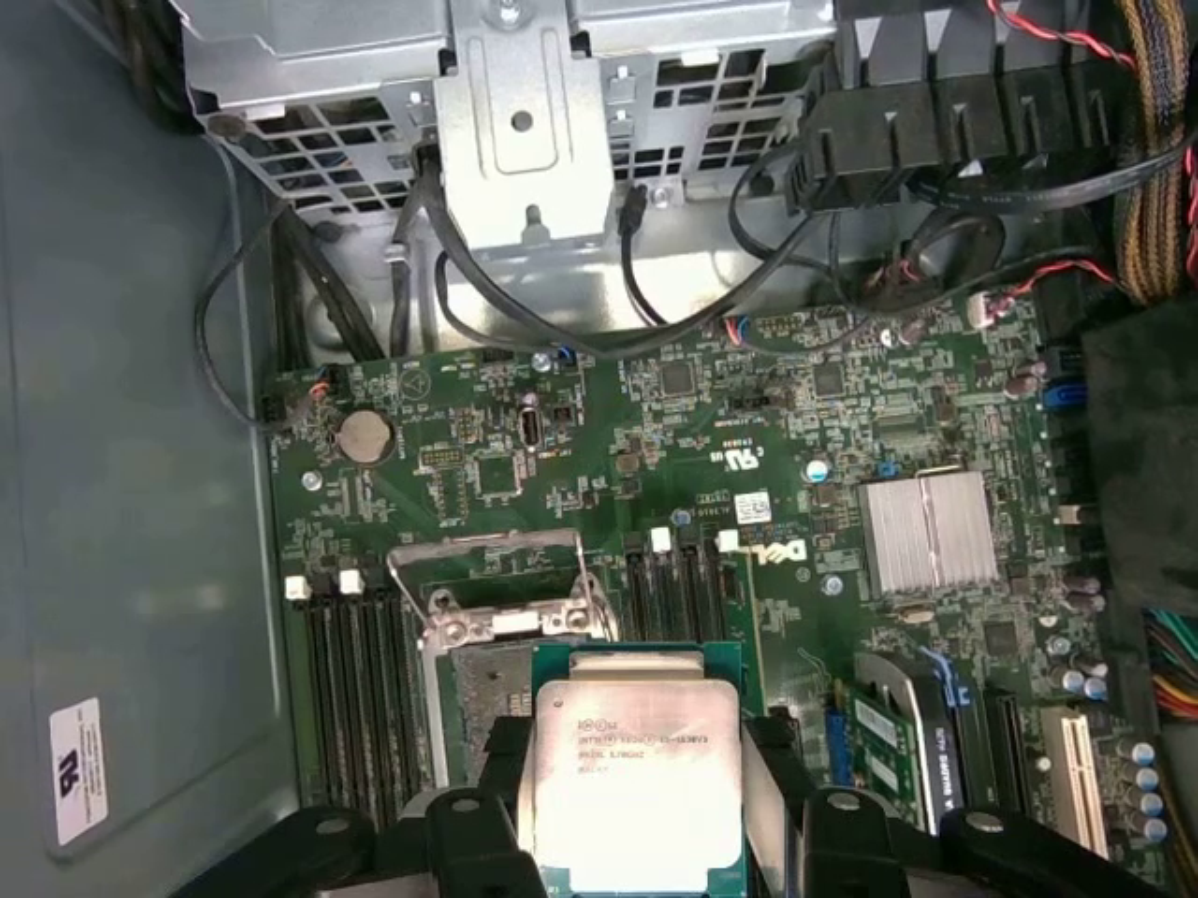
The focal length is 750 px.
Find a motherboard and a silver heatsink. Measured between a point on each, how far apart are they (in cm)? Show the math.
Motherboard: at (843, 513), depth ≈ 28.4 cm
Silver heatsink: at (929, 537), depth ≈ 27.4 cm
Offset across the image ≈ 3.0 cm
Depth offset = 28.4 - 27.4 = 1.0 cm
Straight-line distance = √(offset across the image² + depth offset²) = √(3.0² + 1.0²) = 3.2 cm
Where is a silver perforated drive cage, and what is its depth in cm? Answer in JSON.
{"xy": [551, 101], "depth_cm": 21.3}
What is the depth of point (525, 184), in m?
0.211
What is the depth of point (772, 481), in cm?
28.6
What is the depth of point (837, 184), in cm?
22.4
